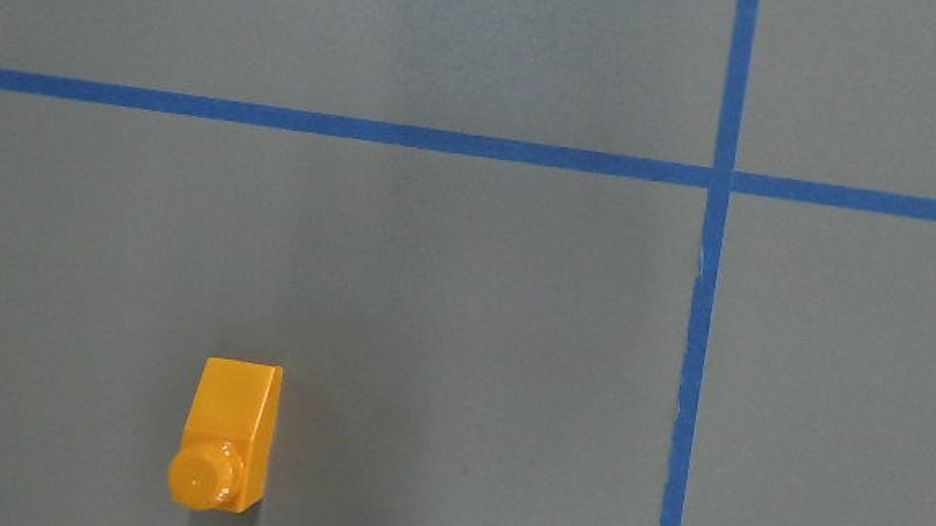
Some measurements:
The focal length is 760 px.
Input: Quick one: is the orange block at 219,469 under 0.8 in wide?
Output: No.
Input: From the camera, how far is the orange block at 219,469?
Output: 307 mm.
